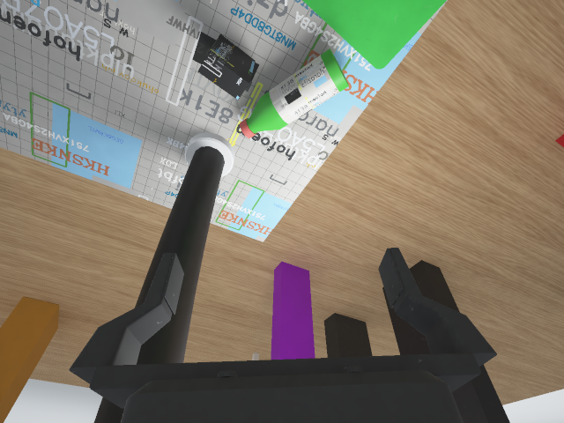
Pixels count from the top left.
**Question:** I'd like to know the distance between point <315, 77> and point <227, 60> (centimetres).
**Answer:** 12.3 cm

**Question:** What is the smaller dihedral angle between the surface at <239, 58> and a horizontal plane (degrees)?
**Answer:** 90°

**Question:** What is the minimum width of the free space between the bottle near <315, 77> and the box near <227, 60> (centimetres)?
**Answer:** 3.4 cm

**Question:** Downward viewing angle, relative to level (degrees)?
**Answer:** 47°

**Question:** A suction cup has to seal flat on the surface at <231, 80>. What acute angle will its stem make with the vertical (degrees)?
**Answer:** 0°

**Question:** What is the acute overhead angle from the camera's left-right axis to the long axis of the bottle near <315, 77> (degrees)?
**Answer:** 35°

